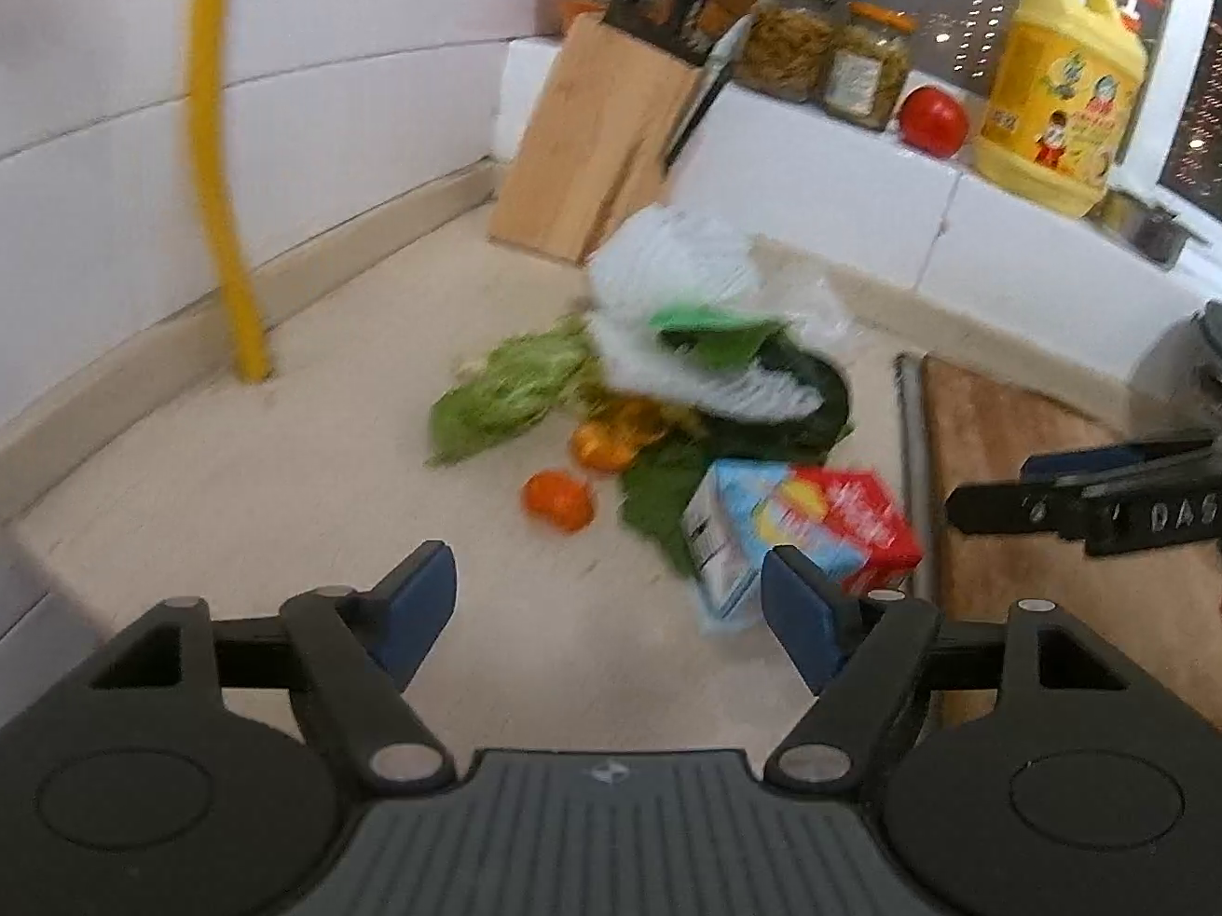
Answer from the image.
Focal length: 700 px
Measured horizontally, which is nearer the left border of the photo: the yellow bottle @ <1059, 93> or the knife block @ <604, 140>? the knife block
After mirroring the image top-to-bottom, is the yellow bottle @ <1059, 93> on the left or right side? right
